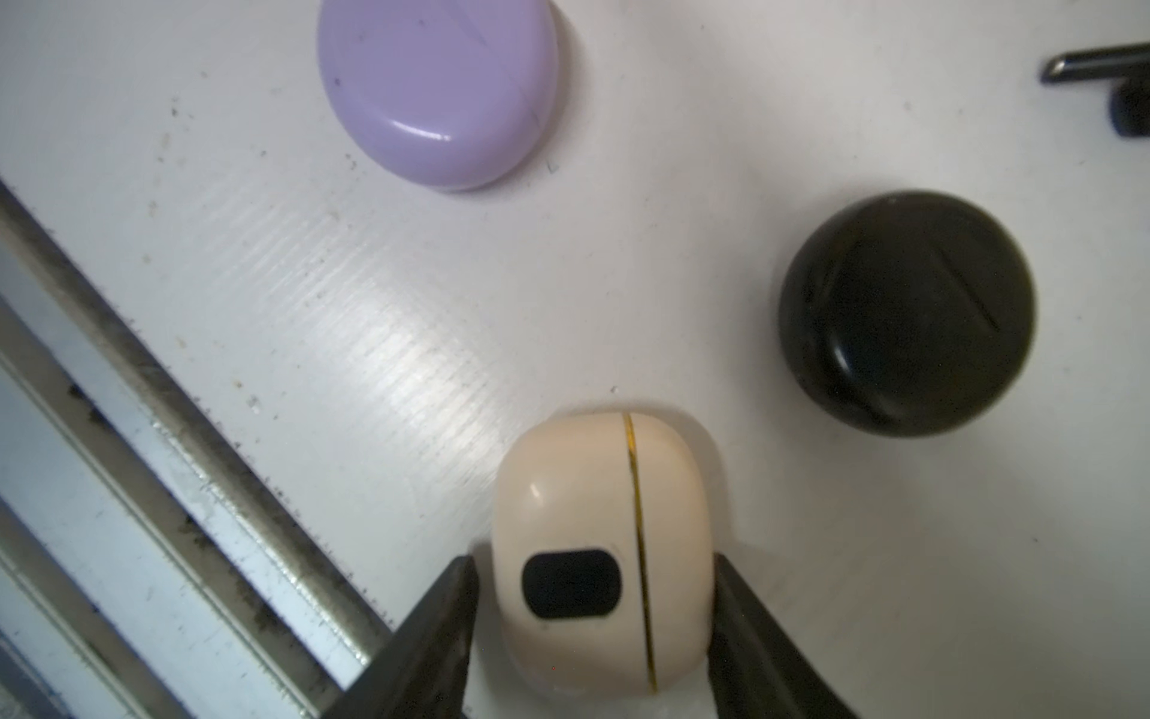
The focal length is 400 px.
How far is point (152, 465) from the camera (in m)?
0.095
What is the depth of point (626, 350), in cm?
9.9
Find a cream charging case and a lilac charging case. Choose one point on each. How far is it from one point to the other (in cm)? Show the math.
Cream charging case: pixel (601, 532), depth ≈ 7.9 cm
Lilac charging case: pixel (441, 73), depth ≈ 7.8 cm
Offset in the image plane ≈ 8.9 cm
Depth offset = 7.9 − 7.8 = 0.1 cm
Distance = √(offset in the image plane² + depth offset²) = √(8.9² + 0.1²) = 8.9 cm
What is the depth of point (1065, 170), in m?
0.100
